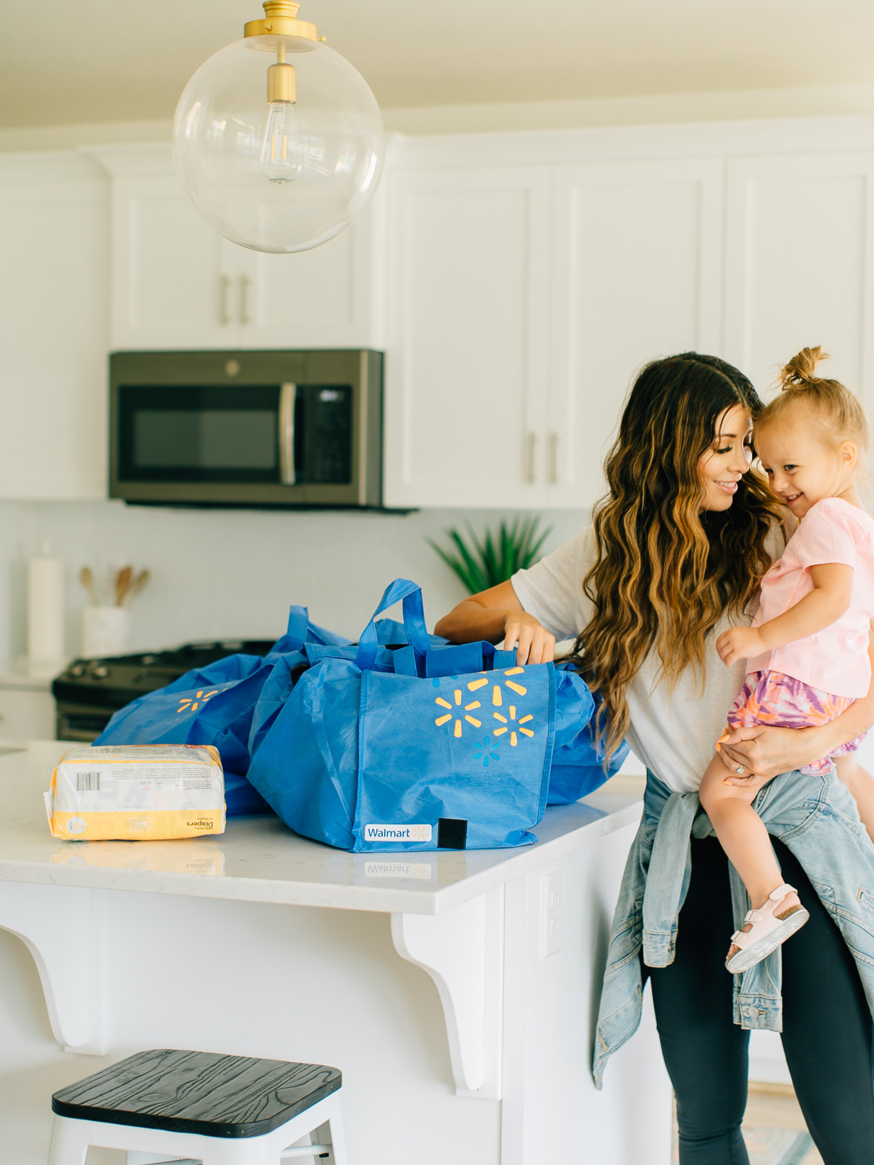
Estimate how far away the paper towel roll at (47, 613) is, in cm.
413.7
